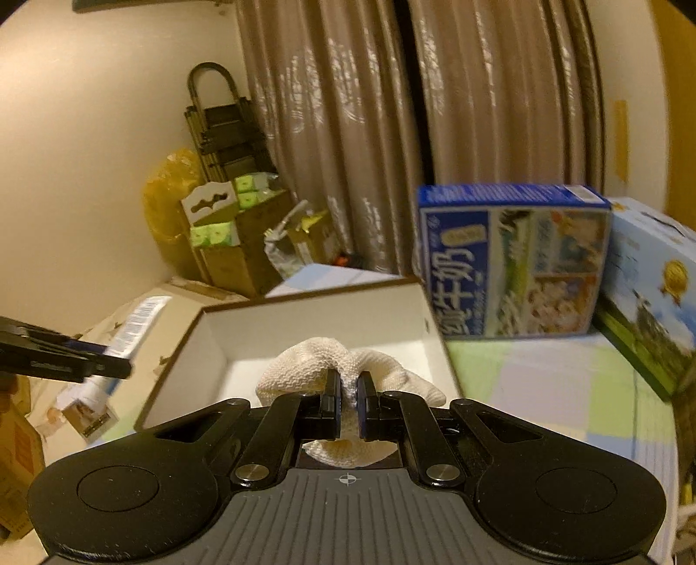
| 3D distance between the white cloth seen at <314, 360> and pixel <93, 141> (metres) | 1.79 |
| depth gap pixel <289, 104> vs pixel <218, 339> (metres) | 1.10 |
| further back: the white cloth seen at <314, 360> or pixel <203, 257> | pixel <203, 257> |
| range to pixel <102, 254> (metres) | 1.33 |
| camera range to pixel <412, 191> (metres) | 1.45 |
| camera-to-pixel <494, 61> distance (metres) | 0.93 |
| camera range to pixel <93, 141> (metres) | 1.11 |
